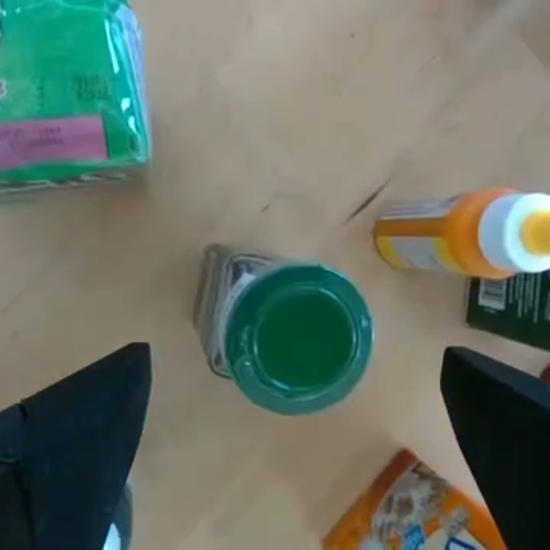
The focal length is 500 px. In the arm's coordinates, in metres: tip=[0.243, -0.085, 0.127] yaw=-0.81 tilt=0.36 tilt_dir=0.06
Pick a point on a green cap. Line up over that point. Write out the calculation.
Green cap: pixel (300, 326)
Where the gripper would land: (265, 344)
Error right in the image ≈ 0.010 m
Error up in the image ≈ 0.004 m
Image right, in the arm's axes = (cos(yaw), sin(yaw)) = (cos(-0.81), sin(-0.81)) = (0.689, -0.724)
Image up, in the arm's axes = (-sin(yaw), cos(yaw)) = (0.724, 0.689)
Move = error right × image right + error up × image up = 0.010 × (0.689, -0.724) + 0.004 × (0.724, 0.689) = (0.010, -0.004) m
New position = tip + move = (0.243, -0.085) + (0.010, -0.004) = (0.253, -0.089) m
Distance to move = √(0.010² + (-0.004)²) = 0.011 m
Lined up to begin with (within 0.02 m)? 0.011 < 0.02, so yes
